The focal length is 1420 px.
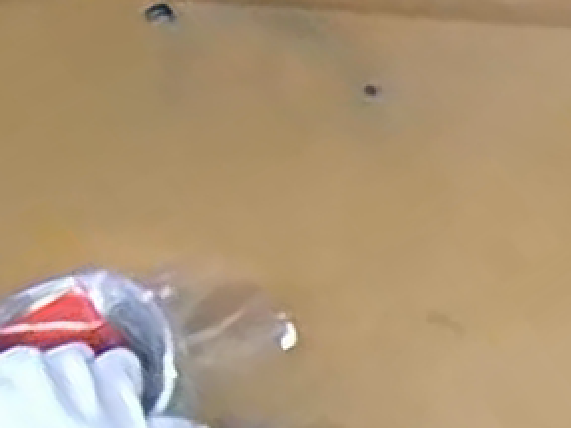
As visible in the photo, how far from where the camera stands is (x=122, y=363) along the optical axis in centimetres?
62.6

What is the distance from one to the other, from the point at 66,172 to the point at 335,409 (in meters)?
0.19

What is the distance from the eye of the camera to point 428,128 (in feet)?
2.47

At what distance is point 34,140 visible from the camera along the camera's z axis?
30.02 inches

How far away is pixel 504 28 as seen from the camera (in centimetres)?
78.8

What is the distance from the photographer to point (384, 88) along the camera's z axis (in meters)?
0.77

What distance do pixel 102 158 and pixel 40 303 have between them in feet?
0.44

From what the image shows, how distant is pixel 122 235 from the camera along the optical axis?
2.385 feet

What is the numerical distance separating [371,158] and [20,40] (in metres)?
0.21

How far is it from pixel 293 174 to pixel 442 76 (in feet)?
0.33

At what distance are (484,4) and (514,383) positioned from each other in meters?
0.22

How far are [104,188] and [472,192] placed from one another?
0.19 m

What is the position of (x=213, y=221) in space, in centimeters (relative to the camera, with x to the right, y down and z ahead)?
(-3.7, 0.4, 73.2)

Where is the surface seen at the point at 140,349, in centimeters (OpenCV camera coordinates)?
(-6.5, 6.0, 64.1)

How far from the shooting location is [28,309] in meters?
0.64

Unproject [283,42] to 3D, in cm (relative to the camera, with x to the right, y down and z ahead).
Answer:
(-0.1, -9.4, 78.0)

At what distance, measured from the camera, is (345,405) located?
68.6cm

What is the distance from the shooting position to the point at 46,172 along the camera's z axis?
0.76 metres
